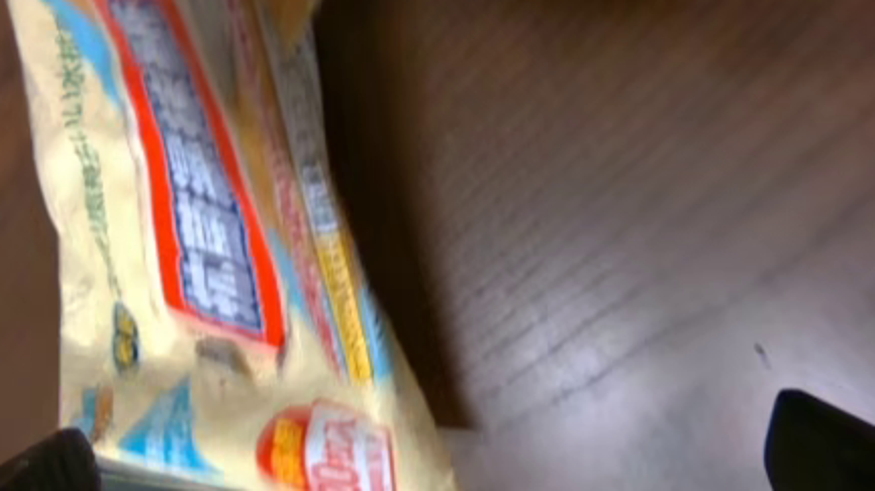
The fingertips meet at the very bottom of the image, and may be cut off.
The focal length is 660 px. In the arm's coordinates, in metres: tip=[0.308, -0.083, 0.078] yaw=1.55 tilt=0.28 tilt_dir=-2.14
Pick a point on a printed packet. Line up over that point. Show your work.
Printed packet: pixel (241, 397)
Going straight down, the gripper lands at: (493, 269)
Gap right in the image ≈ -0.056 m
Gap up in the image ≈ -0.025 m
Image right, in the arm's axes = (cos(yaw), sin(yaw)) = (cos(1.55), sin(1.55)) = (0.021, 1.000)
Image up, in the arm's axes = (-sin(yaw), cos(yaw)) = (-1.000, 0.021)
Move = gap right × image right + gap up × image up = -0.056 × (0.021, 1.000) + (-0.025) × (-1.000, 0.021) = (0.024, -0.057) m
Target = tip + move = (0.308, -0.083) + (0.024, -0.057) = (0.332, -0.140) m
Distance to move = √(0.024² + (-0.057)²) = 0.062 m
Already lined up (within 0.02 m)? 0.062 ≥ 0.02, so no
